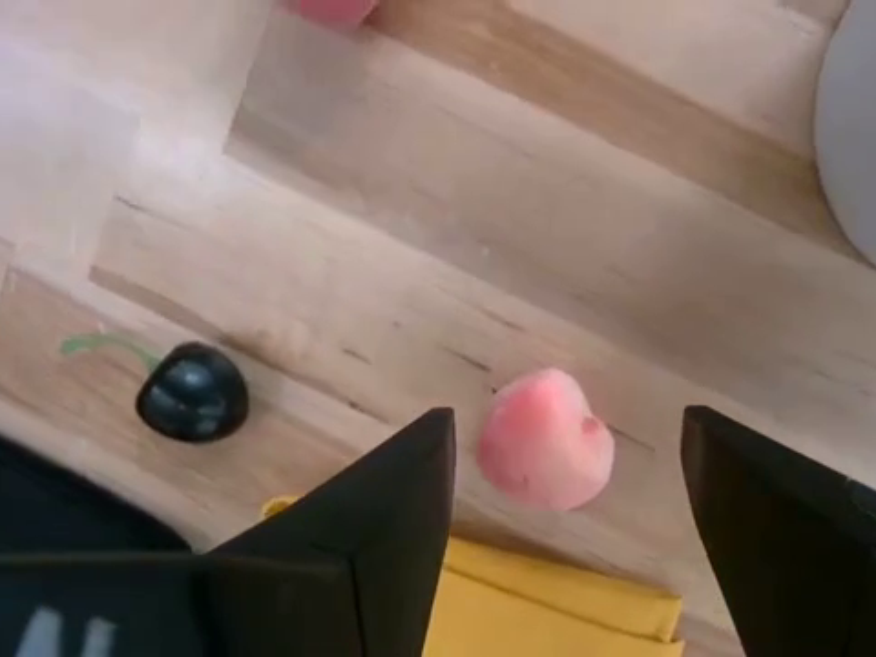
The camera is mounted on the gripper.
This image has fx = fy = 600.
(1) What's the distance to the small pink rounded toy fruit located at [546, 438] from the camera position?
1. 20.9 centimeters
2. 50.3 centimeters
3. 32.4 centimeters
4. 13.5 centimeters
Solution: 4
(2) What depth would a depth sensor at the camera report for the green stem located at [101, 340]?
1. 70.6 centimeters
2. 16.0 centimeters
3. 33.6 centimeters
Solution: 2
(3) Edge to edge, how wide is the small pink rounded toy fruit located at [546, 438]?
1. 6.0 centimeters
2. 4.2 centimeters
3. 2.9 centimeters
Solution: 3
